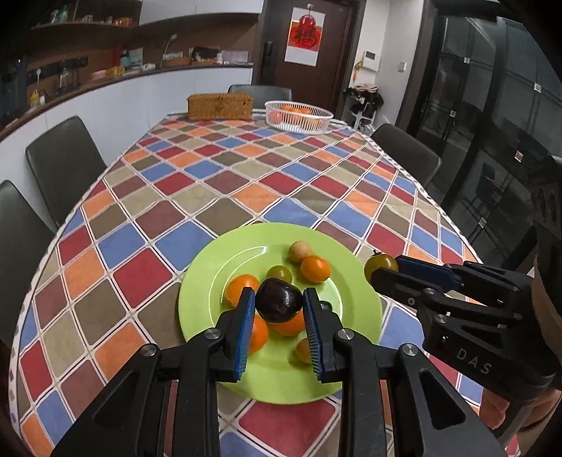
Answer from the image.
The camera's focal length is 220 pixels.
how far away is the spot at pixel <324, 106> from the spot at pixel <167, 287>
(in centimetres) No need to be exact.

245cm

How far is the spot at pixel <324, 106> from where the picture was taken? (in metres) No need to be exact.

2.04m

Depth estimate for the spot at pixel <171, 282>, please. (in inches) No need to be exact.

9in

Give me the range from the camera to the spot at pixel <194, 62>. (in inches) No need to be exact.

49in

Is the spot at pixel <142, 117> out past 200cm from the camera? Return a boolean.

false

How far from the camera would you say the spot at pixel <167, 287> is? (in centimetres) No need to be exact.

22cm

